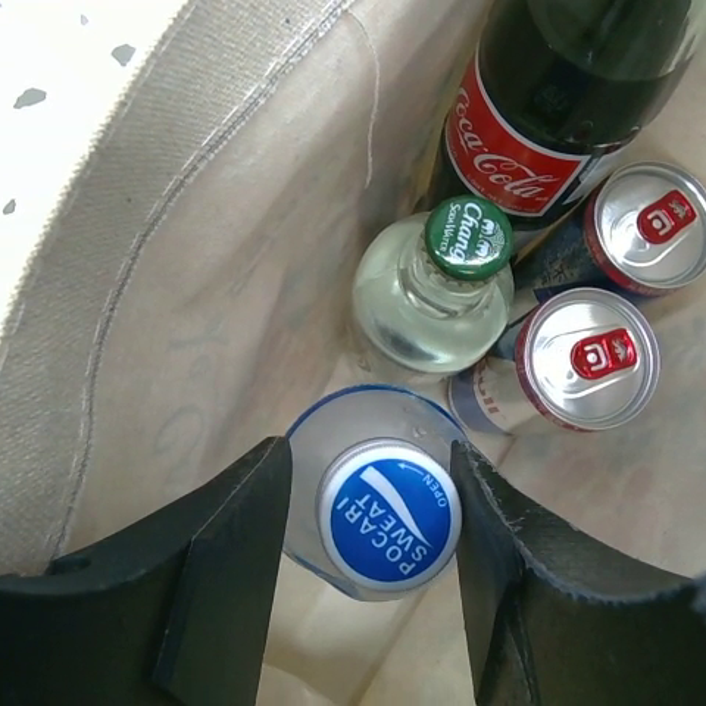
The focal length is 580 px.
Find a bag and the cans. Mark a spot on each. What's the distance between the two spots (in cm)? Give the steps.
Bag: at (97, 296), depth: about 9.1 cm
Cans: at (594, 355), depth: about 20.4 cm
Offset across the image: about 11.8 cm
Depth offset = 20.4 - 9.1 = 11.3 cm
Total distance = sqrt(offset across the image^2 + depth offset^2) = sqrt(11.8^2 + 11.3^2) = 16.3 cm
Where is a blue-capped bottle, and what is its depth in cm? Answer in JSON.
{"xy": [390, 518], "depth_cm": 11.1}
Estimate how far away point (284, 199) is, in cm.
13.8
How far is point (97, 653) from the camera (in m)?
0.053
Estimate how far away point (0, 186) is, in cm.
32.1
